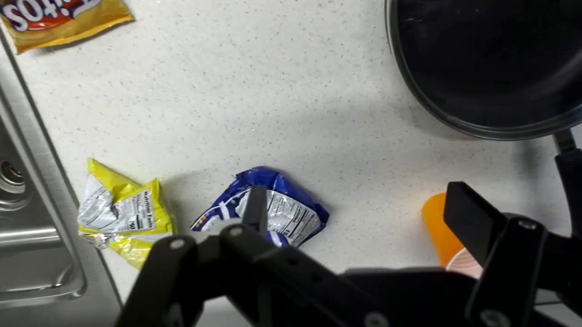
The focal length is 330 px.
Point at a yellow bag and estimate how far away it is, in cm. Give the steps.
Pixel: (124, 218)
Edge pixels: (81, 203), (174, 231)
Apparent size = √((174 − 81)² + (231 − 203)²) = 97 px
Real size ≈ 12.0 cm
Distance = focal length × real size ÷ apparent size = 330 × 12.0 ÷ 97 = 40.8 cm
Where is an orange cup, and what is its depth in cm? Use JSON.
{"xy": [447, 244], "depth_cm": 38.0}
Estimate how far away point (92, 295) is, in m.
0.51
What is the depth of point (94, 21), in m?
0.34
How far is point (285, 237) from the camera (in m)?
0.40
